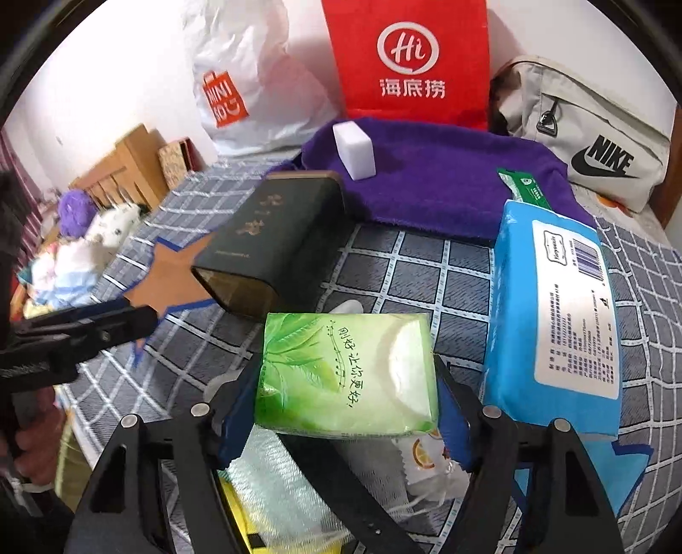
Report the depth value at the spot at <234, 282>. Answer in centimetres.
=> about 15.7cm
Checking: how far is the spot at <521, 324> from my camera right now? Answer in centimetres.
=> about 10.8cm
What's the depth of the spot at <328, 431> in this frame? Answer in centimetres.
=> about 8.8cm
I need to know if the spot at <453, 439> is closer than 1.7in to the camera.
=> no
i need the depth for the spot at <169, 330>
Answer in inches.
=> about 8.1in
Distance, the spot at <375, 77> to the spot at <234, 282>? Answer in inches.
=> about 13.9in
